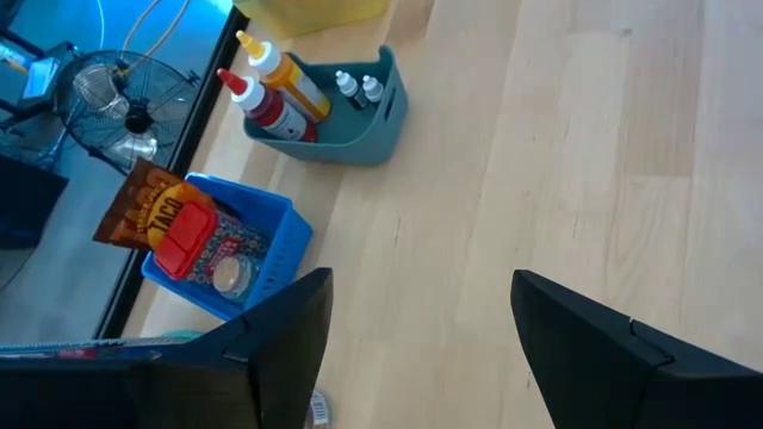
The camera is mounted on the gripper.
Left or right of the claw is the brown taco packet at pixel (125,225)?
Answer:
Left, as far as I can tell.
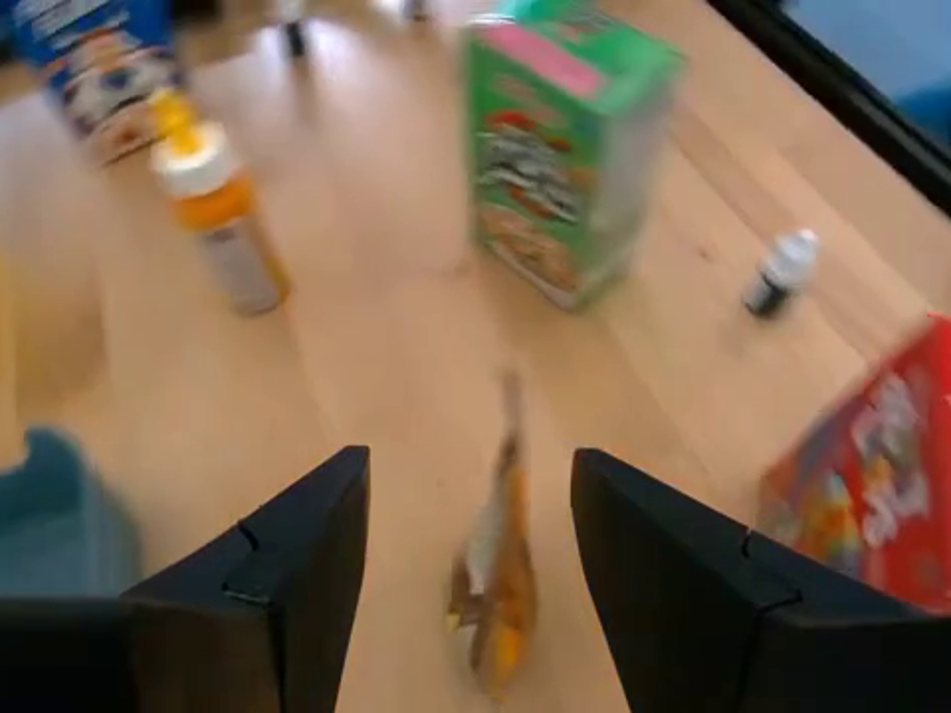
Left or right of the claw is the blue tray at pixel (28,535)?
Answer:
Left, as far as I can tell.
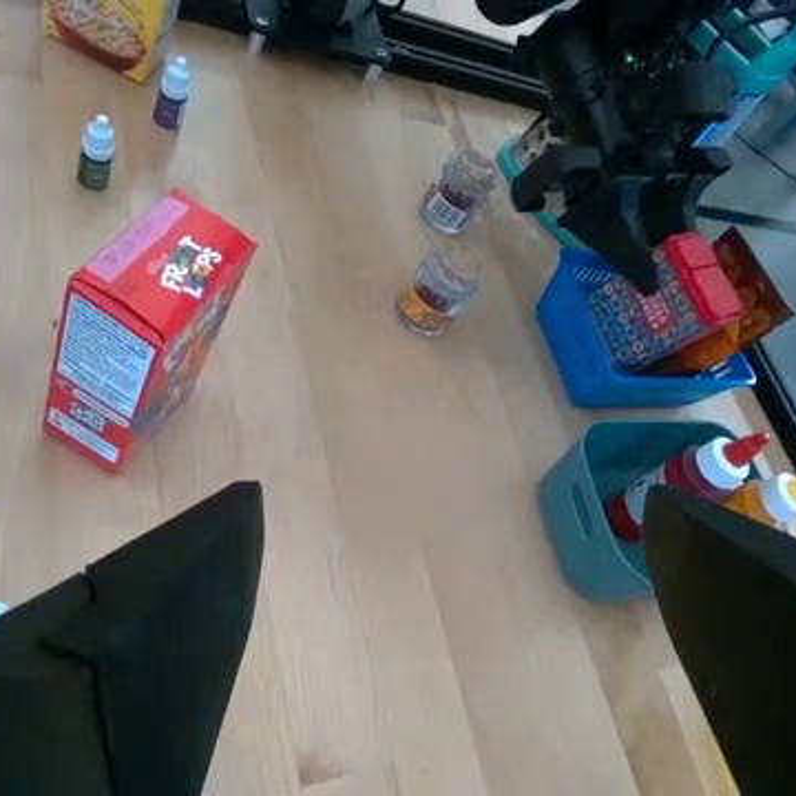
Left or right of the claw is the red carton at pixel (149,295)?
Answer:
Left, as far as I can tell.
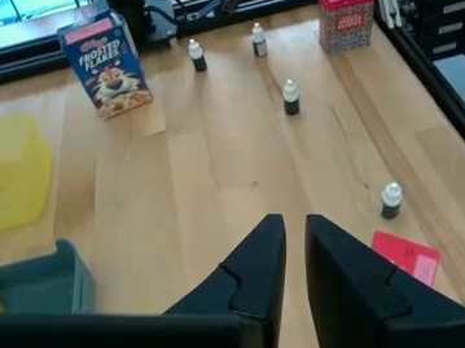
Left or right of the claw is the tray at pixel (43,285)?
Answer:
Left, as far as I can tell.
